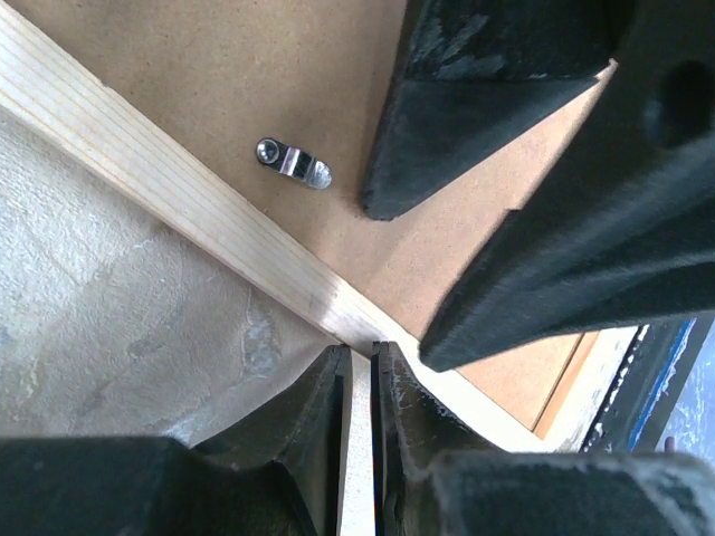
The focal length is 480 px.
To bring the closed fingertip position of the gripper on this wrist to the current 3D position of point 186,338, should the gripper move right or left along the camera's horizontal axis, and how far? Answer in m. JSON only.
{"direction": "left", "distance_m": 0.048}

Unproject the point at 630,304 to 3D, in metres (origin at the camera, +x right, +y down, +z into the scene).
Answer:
(0.057, 0.008, 0.096)

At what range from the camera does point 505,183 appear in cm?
18.2

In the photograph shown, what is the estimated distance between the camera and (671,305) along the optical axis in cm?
9.2

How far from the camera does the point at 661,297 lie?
9.4cm

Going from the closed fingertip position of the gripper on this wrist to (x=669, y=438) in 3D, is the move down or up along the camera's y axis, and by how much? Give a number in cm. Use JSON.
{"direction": "down", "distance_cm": 11.8}

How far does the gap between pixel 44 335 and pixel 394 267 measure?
3.80 inches

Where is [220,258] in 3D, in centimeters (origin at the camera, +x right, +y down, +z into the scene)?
(-3.2, -0.2, 11.4)

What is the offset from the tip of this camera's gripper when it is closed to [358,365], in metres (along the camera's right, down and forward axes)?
(-0.001, 0.007, 0.016)

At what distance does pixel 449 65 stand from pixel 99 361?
4.33 inches

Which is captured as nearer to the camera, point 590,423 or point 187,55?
point 187,55

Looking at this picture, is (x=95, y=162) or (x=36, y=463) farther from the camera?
(x=95, y=162)

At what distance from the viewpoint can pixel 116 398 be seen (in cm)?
12.6

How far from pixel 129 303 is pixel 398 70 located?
8.7 centimetres

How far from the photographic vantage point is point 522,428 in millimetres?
213

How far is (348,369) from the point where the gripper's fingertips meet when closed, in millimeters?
18

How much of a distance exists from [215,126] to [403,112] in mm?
45

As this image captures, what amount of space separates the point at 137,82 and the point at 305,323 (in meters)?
0.081

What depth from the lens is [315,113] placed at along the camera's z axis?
131 millimetres

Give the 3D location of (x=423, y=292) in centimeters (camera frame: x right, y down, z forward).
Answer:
(2.4, 0.9, 16.9)

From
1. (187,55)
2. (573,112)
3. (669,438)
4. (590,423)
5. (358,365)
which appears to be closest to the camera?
(187,55)

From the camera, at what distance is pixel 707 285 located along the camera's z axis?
9.0 centimetres

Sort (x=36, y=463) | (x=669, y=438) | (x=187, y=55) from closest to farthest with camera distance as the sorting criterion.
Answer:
(x=36, y=463) < (x=187, y=55) < (x=669, y=438)

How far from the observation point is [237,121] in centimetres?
11.9

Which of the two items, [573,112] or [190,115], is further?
[573,112]

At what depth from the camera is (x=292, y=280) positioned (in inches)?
4.94

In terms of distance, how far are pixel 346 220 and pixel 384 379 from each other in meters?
0.053
